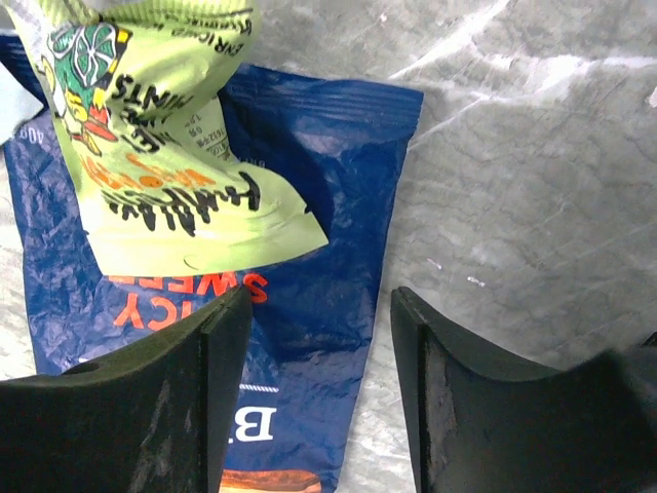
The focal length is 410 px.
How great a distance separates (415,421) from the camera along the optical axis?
0.349 feet

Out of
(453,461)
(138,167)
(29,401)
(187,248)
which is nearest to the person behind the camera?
(29,401)

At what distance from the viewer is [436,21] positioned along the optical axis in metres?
0.117

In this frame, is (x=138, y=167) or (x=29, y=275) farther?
(x=29, y=275)

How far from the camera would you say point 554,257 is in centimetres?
14.2

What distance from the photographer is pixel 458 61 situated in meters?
0.120

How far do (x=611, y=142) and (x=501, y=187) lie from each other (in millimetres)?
36

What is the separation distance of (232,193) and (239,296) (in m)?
0.034

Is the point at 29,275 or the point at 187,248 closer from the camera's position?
the point at 187,248

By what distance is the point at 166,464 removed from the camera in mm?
73

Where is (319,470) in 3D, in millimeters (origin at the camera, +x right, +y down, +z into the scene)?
(-7, 101, 178)

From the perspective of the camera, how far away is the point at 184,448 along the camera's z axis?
0.256 ft

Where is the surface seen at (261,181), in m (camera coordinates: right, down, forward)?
(-0.021, -0.018, 0.115)

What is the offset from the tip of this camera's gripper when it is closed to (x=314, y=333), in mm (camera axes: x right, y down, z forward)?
(-5, 17, 3)

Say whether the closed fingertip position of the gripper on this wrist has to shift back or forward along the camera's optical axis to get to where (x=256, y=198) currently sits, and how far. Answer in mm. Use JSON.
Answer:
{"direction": "back", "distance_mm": 35}

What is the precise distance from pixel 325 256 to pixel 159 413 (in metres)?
0.082

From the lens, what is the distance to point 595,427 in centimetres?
4.1

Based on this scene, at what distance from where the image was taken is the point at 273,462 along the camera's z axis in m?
0.172

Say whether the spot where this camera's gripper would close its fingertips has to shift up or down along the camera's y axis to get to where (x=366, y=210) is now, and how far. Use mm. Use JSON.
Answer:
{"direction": "up", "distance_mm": 28}

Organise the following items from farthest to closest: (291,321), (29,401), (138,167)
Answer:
1. (291,321)
2. (138,167)
3. (29,401)

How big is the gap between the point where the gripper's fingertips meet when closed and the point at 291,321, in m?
0.018

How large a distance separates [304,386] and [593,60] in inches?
5.89

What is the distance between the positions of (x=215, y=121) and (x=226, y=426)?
0.277ft

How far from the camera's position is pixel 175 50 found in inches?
3.57

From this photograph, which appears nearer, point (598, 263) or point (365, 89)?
point (365, 89)

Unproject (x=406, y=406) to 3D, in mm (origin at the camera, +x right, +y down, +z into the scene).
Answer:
(21, 48, 119)
